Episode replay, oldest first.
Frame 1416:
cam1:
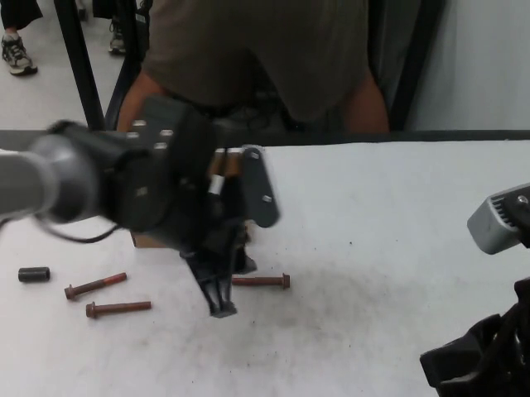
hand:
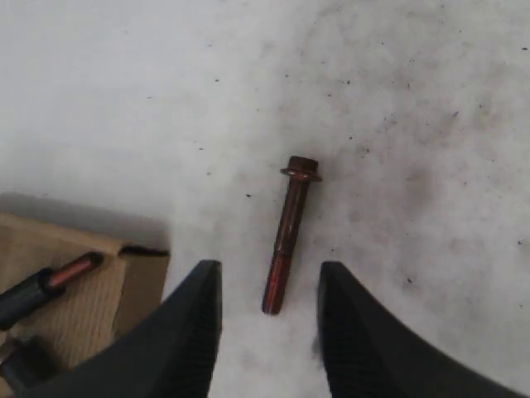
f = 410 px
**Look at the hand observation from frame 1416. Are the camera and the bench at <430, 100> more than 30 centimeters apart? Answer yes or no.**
No

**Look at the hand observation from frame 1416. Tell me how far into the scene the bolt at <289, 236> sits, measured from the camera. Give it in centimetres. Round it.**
19

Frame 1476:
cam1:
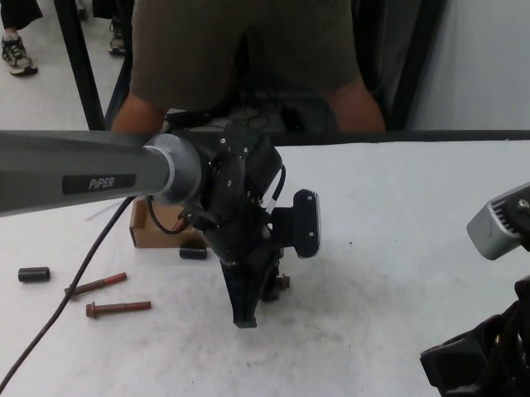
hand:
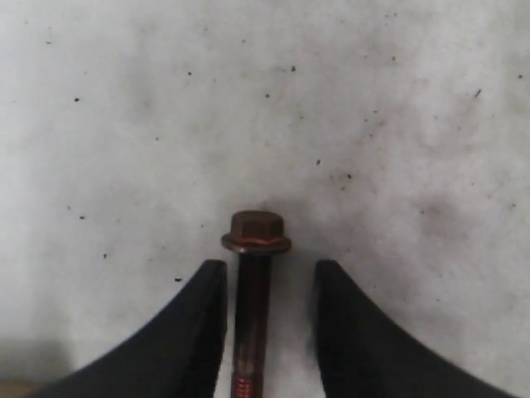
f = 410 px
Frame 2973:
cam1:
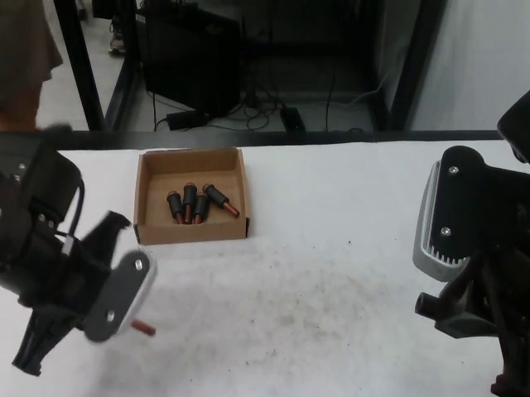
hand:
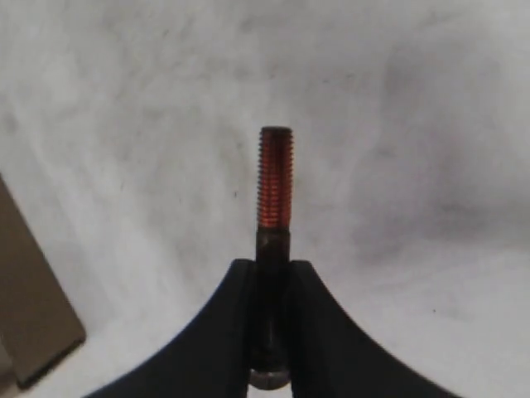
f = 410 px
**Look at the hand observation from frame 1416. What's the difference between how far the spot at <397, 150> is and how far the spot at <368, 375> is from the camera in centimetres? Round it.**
12

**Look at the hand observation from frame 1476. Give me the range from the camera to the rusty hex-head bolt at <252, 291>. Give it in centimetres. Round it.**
12

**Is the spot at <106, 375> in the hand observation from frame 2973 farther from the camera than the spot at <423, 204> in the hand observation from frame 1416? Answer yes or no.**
Yes

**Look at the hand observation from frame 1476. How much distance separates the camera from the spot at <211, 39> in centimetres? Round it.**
13

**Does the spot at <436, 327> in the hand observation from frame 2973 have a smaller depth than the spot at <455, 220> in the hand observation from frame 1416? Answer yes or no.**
Yes

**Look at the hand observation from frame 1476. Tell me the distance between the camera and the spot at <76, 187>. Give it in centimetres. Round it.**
14

